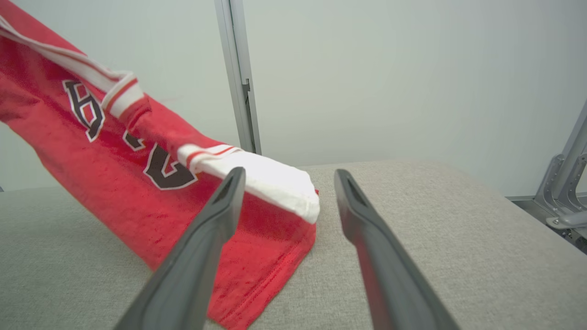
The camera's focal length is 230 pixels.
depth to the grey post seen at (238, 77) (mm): 635
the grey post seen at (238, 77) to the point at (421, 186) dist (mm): 535
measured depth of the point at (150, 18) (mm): 563
